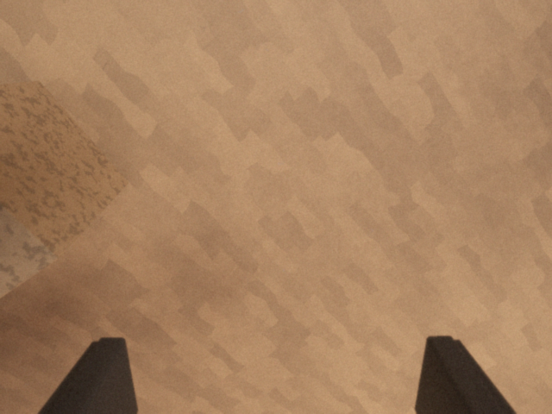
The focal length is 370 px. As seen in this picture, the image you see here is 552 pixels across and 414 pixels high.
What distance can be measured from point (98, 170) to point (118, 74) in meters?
0.046

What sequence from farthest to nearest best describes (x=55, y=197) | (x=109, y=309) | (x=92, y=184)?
(x=109, y=309) → (x=92, y=184) → (x=55, y=197)

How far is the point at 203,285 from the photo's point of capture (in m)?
0.217

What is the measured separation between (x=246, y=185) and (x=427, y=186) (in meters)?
0.101

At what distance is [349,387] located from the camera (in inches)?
10.17

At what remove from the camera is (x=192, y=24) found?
16.6cm

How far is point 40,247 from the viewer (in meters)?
0.115

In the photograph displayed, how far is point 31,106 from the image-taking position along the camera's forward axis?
15.2 centimetres

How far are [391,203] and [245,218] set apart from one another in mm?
83

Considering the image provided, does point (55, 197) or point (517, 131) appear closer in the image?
point (55, 197)

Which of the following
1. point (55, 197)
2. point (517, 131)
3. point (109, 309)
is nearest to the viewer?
point (55, 197)

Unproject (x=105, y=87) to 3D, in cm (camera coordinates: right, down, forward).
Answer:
(-8.0, -5.6, 17.3)

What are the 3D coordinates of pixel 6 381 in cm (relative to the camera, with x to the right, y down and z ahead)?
(-17.1, 11.1, 23.2)

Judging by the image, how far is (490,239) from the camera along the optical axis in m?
0.221

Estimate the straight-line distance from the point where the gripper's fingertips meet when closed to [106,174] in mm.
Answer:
127

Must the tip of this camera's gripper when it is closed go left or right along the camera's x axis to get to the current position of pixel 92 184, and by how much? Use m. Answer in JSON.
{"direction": "left", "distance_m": 0.080}

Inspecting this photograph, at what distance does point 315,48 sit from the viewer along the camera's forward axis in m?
0.174

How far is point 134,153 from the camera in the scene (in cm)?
18.5

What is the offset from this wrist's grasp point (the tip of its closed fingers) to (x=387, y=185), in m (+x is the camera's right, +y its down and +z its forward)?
(0.062, -0.056, 0.107)

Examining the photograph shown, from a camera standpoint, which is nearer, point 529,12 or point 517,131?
point 529,12

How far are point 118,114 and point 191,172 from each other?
0.044 m

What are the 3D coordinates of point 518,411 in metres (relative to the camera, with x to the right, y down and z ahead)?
(0.187, 0.158, 0.282)

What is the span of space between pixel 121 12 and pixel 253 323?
181 millimetres

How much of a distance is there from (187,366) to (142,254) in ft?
0.282

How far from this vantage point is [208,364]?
0.240m
